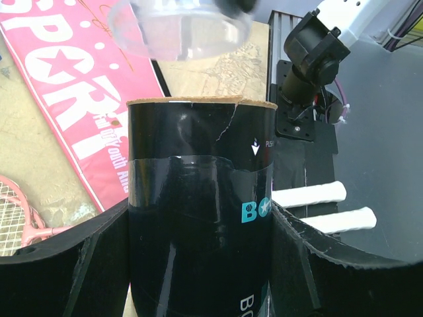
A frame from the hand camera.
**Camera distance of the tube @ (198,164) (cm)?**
roughly 9.1cm

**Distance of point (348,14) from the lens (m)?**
roughly 0.341m

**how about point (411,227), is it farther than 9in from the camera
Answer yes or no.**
yes

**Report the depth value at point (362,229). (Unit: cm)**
roughly 36.3cm

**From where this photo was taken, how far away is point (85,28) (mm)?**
roughly 490mm

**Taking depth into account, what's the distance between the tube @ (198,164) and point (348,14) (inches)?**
roughly 14.5in

